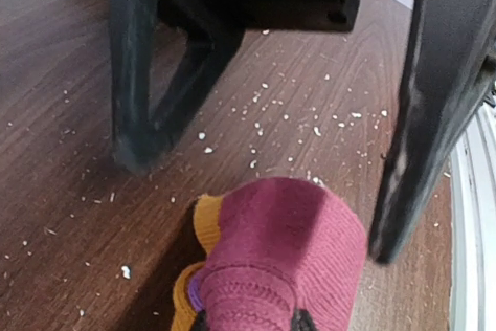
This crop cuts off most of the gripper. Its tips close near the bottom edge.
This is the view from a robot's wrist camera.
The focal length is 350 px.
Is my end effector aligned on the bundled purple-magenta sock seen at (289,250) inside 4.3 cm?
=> yes
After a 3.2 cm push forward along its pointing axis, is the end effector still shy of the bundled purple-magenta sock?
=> no
